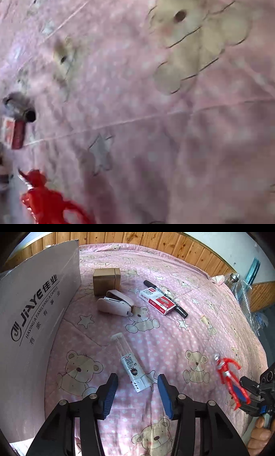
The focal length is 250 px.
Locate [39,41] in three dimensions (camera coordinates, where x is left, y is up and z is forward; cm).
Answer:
(11.7, 9.3, 28.7)

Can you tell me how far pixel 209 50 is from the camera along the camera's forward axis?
10.9 centimetres

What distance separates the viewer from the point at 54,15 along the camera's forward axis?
0.873 feet

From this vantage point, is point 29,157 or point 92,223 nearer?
point 92,223

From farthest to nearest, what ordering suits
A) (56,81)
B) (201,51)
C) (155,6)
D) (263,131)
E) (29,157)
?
1. (29,157)
2. (56,81)
3. (155,6)
4. (201,51)
5. (263,131)

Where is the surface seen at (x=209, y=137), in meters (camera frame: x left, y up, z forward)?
(-0.030, -0.009, 0.100)

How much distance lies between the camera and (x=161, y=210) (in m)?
0.108

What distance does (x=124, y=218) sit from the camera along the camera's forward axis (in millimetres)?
124

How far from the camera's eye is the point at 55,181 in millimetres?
193

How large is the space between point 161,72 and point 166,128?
3.0cm

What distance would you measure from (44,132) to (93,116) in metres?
0.087

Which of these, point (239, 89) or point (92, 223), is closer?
point (239, 89)

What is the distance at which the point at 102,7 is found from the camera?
18.7 centimetres

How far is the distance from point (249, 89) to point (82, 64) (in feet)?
0.447

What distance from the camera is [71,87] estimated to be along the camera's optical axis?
0.652 ft

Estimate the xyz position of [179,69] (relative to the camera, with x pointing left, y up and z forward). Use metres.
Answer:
(-0.021, 0.021, 0.120)

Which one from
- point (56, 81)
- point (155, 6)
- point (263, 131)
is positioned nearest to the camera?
point (263, 131)

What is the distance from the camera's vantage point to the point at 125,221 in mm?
123

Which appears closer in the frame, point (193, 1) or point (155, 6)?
point (193, 1)

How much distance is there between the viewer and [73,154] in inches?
6.97

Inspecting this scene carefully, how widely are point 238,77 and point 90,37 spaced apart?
12.9 cm

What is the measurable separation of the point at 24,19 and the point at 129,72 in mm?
328

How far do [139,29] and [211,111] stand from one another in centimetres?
7.3
